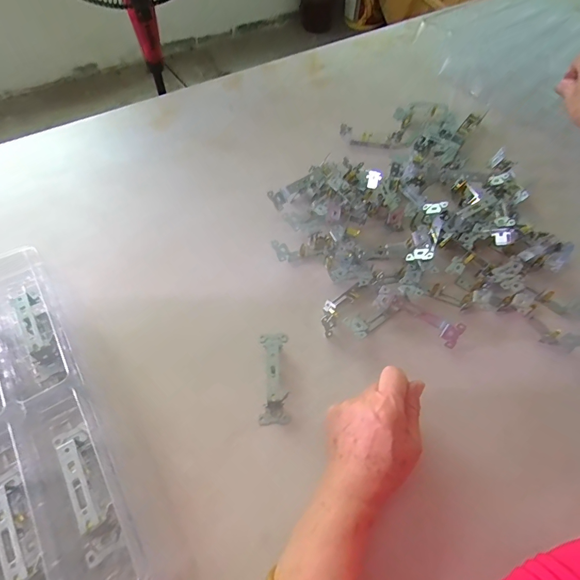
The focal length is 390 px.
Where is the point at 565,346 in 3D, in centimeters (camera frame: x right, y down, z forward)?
(32.2, 6.6, 45.1)

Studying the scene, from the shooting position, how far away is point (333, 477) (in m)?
0.348

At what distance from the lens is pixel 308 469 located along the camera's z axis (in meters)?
0.387

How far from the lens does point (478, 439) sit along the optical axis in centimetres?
41.4

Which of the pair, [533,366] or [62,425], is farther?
[533,366]

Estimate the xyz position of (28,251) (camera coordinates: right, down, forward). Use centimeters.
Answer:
(-26.5, -4.0, 39.1)

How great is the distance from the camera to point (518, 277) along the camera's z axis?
19.59 inches

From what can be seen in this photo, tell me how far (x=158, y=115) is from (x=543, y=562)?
760 millimetres

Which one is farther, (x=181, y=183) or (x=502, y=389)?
(x=181, y=183)

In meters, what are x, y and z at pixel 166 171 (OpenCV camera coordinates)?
(-0.198, -0.190, 0.618)

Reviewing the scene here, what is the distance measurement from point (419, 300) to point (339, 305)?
9.9 centimetres

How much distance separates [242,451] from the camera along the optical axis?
39.8 cm

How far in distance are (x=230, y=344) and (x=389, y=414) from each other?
213 mm

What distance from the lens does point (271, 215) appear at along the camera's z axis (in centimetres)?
55.5

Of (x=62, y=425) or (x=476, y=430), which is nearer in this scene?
(x=62, y=425)

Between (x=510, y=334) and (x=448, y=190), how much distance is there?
247mm

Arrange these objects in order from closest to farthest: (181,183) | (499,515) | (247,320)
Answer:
1. (499,515)
2. (247,320)
3. (181,183)

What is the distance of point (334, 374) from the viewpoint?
0.442m

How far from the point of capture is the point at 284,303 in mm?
497

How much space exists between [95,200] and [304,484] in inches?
19.27

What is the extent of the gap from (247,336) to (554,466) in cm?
35.8

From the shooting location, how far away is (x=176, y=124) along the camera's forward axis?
0.668 metres

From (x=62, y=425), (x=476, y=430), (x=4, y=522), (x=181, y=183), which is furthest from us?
(x=181, y=183)
